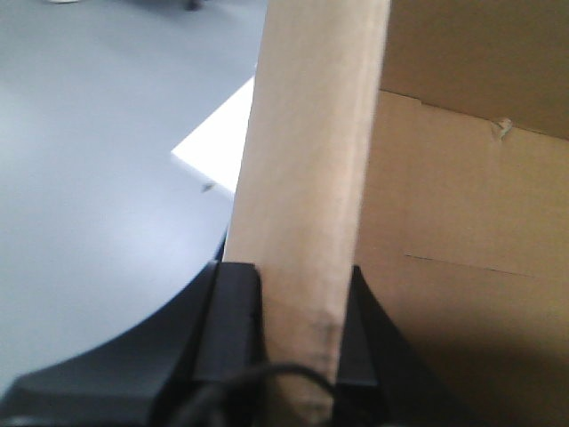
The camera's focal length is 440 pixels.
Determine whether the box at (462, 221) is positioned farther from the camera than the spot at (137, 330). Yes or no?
yes

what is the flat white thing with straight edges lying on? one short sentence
the white thing is lying on a grey surface.

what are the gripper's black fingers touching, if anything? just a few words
a brown cardboard box

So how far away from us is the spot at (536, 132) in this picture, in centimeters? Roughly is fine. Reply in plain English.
The image puts the spot at (536, 132) at a depth of 41 cm.

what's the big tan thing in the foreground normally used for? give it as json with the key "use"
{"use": "packing, storing or shipping things"}

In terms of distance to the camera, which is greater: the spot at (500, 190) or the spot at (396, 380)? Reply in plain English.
Measured from the camera, the farther of the spot at (500, 190) and the spot at (396, 380) is the spot at (500, 190).

